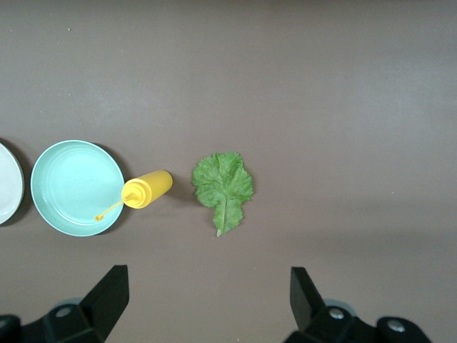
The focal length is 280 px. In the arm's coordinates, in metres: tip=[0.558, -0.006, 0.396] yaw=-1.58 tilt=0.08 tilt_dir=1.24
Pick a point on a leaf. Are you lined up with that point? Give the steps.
Leaf: at (223, 182)
Going straight down, the gripper lands at: (236, 185)
Gap right in the picture: about -0.027 m
Gap up in the picture: about 0.005 m
Picture right, in the arm's axes = (cos(yaw), sin(yaw)) = (cos(-1.58), sin(-1.58)) = (-0.009, -1.000)
Picture up, in the arm's axes = (-sin(yaw), cos(yaw)) = (1.000, -0.009)
Move = gap right * picture right + gap up * picture up = -0.027 * (-0.009, -1.000) + 0.005 * (1.000, -0.009) = (0.005, 0.027) m
New position = tip + move = (0.558, -0.006) + (0.005, 0.027) = (0.563, 0.021) m
Length of the move = sqrt(0.005^2 + 0.027^2) = 0.027 m
Lined up (within 0.02 m)? 0.027 >= 0.02, so no
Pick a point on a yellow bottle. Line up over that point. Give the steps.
Yellow bottle: at (140, 191)
Going straight down, the gripper lands at: (236, 185)
Gap right in the picture: about -0.141 m
Gap up in the picture: about 0.011 m (measured in the arm's xy plane; from this camera angle, the point appears below the landing spot)
Picture right, in the arm's axes = (cos(yaw), sin(yaw)) = (cos(-1.58), sin(-1.58)) = (-0.009, -1.000)
Picture up, in the arm's axes = (-sin(yaw), cos(yaw)) = (1.000, -0.009)
Move = gap right * picture right + gap up * picture up = -0.141 * (-0.009, -1.000) + 0.011 * (1.000, -0.009) = (0.012, 0.141) m
New position = tip + move = (0.558, -0.006) + (0.012, 0.141) = (0.570, 0.135) m
Length of the move = sqrt(0.012^2 + 0.141^2) = 0.142 m
Lined up to begin with (within 0.02 m)? 0.142 >= 0.02, so no
